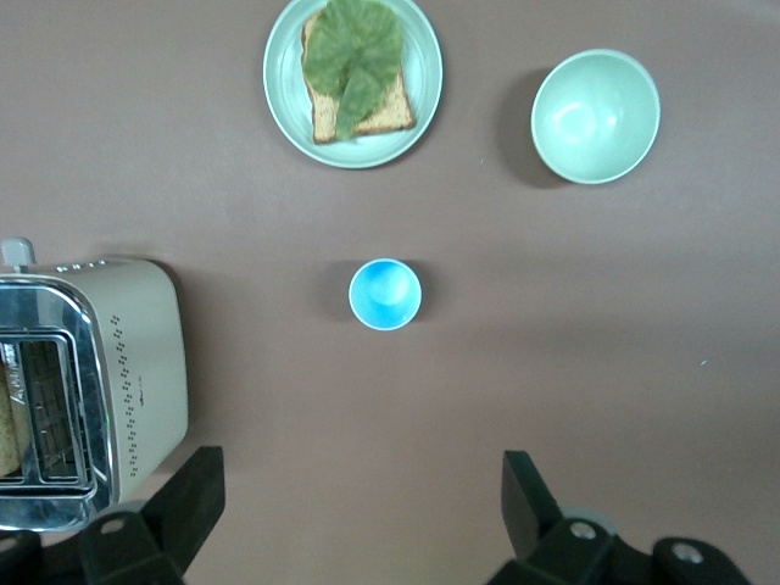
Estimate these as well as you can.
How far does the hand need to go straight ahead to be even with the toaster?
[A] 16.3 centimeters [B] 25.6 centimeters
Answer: B
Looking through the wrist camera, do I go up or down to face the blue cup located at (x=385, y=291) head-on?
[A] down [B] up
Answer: B
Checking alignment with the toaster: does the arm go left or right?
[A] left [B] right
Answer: A
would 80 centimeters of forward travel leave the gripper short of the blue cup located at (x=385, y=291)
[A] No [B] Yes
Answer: A
